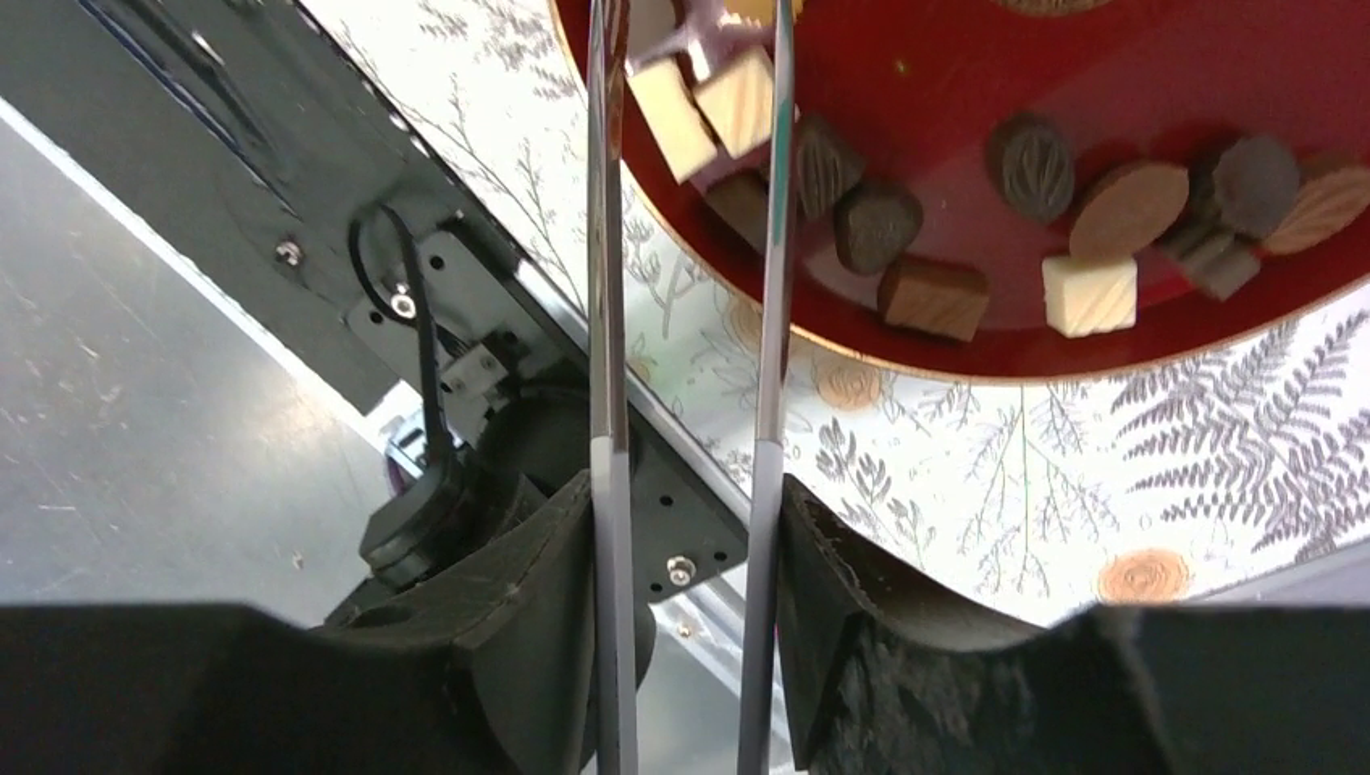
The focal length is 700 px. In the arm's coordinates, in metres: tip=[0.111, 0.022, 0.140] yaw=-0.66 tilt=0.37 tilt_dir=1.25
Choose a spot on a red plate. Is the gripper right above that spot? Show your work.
Red plate: pixel (1157, 76)
Spot straight below the gripper: (731, 291)
Error right in the picture ≈ 0.130 m
Error up in the picture ≈ 0.066 m
Picture right, in the arm's axes = (cos(yaw), sin(yaw)) = (cos(-0.66), sin(-0.66)) = (0.790, -0.613)
Picture up, in the arm's axes = (-sin(yaw), cos(yaw)) = (0.613, 0.790)
Move = error right * picture right + error up * picture up = 0.130 * (0.790, -0.613) + 0.066 * (0.613, 0.790) = (0.143, -0.028) m
Goal = tip + move = (0.111, 0.022) + (0.143, -0.028) = (0.254, -0.006) m
Length of the move = sqrt(0.143^2 + (-0.028)^2) = 0.146 m
Lined up (within 0.02 m)? 0.146 >= 0.02, so no
